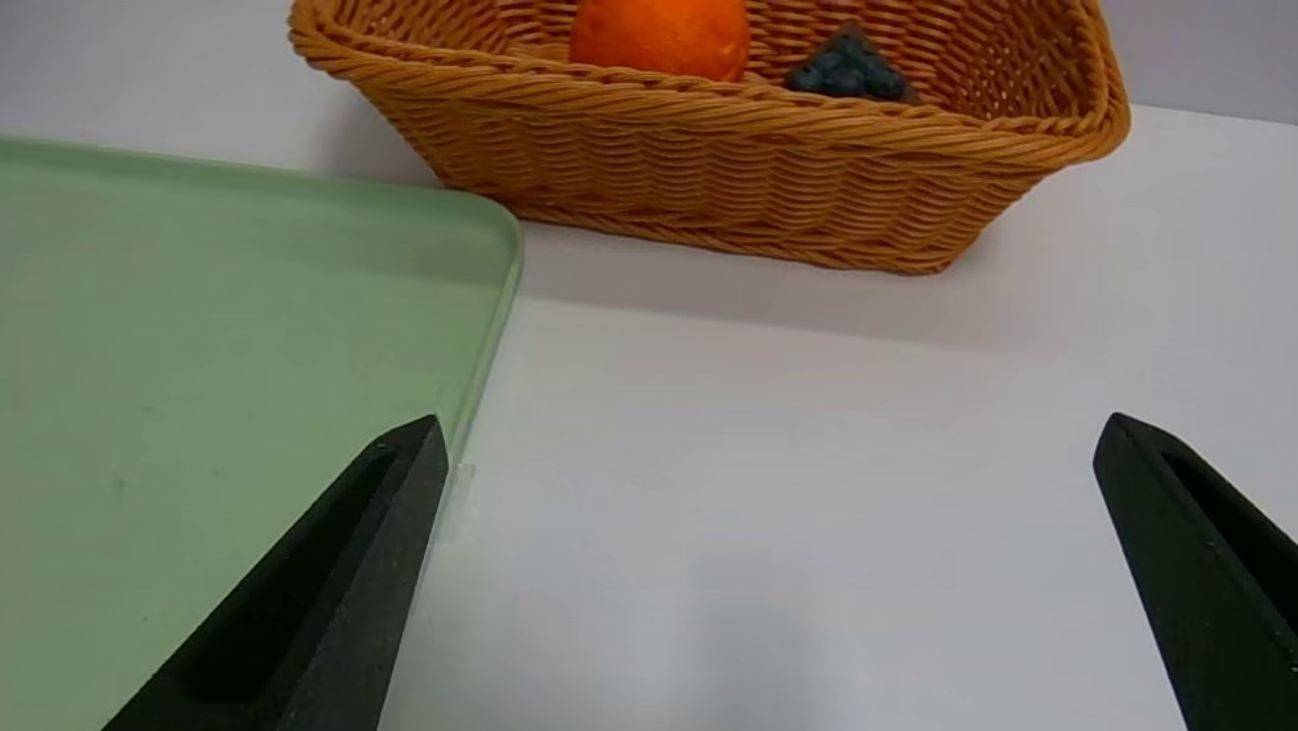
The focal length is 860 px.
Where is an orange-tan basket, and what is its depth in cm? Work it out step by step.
Position in the image: (748, 166)
Opposite edges: (406, 136), (1123, 136)
Apparent span = 1123 - 406 = 717 px
Physical span ≈ 25.9 cm
Depth = focal length · physical span / apparent span = 860 · 25.9 / 717 = 31.1 cm
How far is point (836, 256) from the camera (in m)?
0.364
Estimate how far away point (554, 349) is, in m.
0.331
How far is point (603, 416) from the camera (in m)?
0.312
